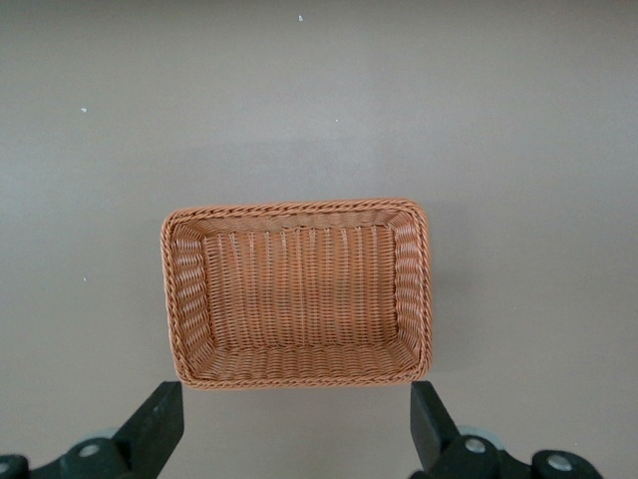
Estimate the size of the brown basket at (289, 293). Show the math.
Physical size ≈ 33.8 cm
Edges: (167, 300), (429, 289)
Apparent size = √((429 - 167)² + (300 - 289)²) = 262 px
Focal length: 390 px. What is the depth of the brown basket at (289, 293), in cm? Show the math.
Distance from the camera = focal length × physical size / apparent size = 390 × 33.8 / 262 = 50.3 cm
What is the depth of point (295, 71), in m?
0.529
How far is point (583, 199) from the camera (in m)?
0.537
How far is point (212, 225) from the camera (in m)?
0.518
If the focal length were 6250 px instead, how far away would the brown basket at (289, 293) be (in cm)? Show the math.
Distance from the camera = focal length × physical size / apparent size = 6250 × 33.8 / 262 = 806.3 cm
